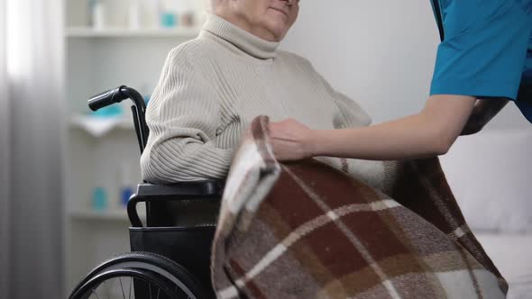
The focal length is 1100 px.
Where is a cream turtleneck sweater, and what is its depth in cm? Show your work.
Pixel: (231, 102)
Edge pixels: (148, 123), (323, 78)
Size in pixels = sqrt((323 - 148)^2 + (123 - 78)^2) = 181 px
Actual size: about 48.0 cm
Depth = focal length * actual size / size in pixels = 1100 * 48.0 / 181 = 291.7 cm
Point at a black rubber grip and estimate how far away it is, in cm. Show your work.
Pixel: (106, 98)
Edge pixels: (88, 105), (124, 95)
Size in pixels = sqrt((124 - 88)^2 + (105 - 95)^2) = 37 px
Actual size: about 10.7 cm
Depth = focal length * actual size / size in pixels = 1100 * 10.7 / 37 = 318.1 cm
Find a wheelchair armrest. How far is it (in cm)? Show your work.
Pixel: (171, 194)
Edge pixels: (127, 204), (224, 182)
Size in pixels = sqrt((224 - 127)^2 + (204 - 182)^2) = 99 px
Actual size: about 24.8 cm
Depth = focal length * actual size / size in pixels = 1100 * 24.8 / 99 = 275.6 cm
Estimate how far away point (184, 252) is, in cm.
282.2
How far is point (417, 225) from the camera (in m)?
2.69
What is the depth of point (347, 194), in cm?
261.0
